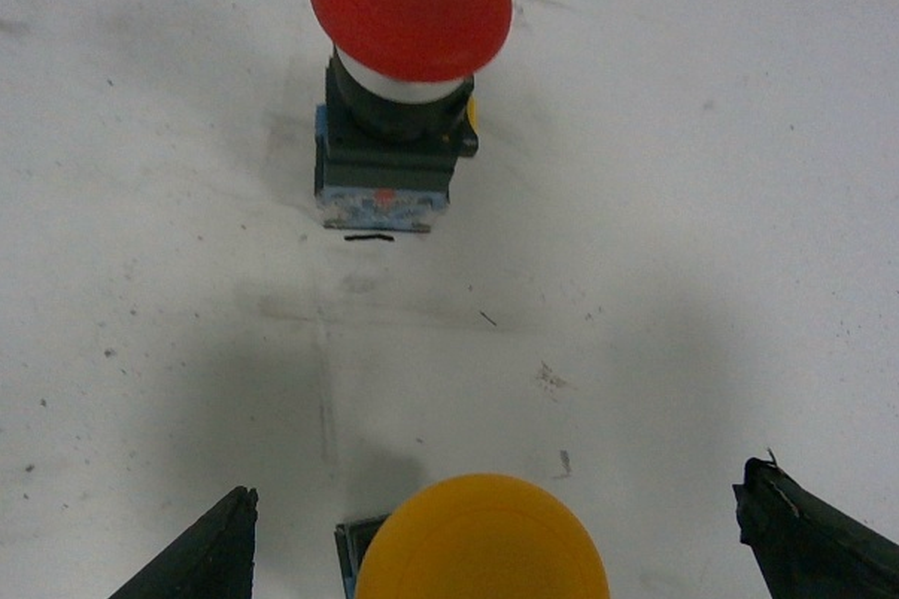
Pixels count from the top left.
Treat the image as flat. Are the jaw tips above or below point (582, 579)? above
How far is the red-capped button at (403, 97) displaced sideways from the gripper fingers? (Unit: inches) left 0.5 inches
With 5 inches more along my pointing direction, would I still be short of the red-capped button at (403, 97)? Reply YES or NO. NO
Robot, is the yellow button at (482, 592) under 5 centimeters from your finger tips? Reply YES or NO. YES
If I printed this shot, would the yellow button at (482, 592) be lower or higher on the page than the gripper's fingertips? lower
